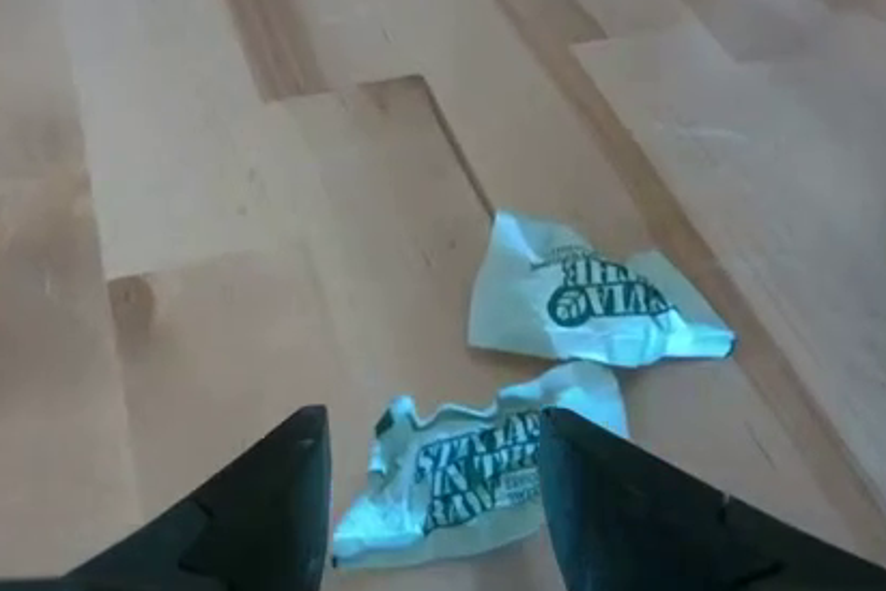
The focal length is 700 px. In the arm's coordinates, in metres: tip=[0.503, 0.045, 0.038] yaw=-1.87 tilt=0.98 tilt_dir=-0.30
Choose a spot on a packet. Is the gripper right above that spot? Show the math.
Packet: at (437, 476)
Spot straight below the gripper: (432, 476)
Offset right in the picture ≈ 0.001 m
Offset up in the picture ≈ 0.000 m
Picture right, in the arm's axes = (cos(yaw), sin(yaw)) = (cos(-1.87), sin(-1.87)) = (-0.295, -0.956)
Picture up, in the arm's axes = (-sin(yaw), cos(yaw)) = (0.956, -0.295)
Move = offset right × picture right + offset up × picture up = 0.001 × (-0.295, -0.956) + 0.000 × (0.956, -0.295) = (0.000, -0.001) m
Target = tip + move = (0.503, 0.045) + (0.000, -0.001) = (0.503, 0.044) m
Distance to move = √(0.000² + (-0.001)²) = 0.001 m
Lined up (within 0.02 m)? 0.001 < 0.02, so yes
